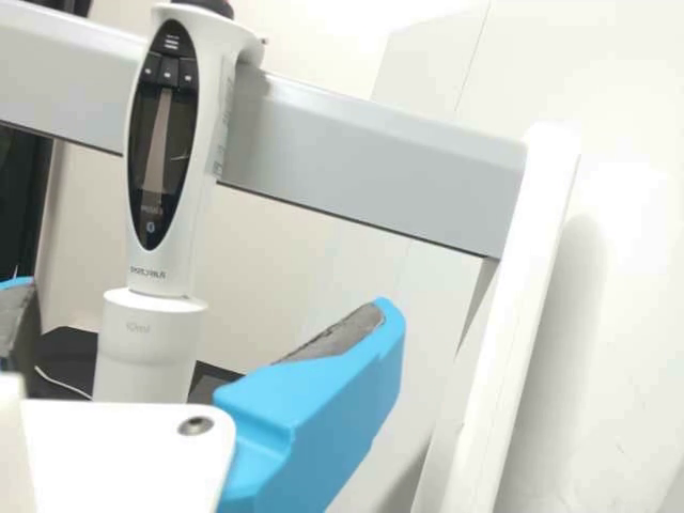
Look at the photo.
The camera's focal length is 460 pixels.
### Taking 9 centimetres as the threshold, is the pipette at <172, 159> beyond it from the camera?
Yep

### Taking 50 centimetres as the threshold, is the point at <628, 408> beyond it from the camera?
Nope

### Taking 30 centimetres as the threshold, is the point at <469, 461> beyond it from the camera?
Nope

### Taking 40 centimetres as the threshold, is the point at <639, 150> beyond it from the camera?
Nope

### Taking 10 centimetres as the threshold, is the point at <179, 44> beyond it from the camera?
Yep

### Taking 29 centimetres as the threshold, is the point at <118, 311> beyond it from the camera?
Nope

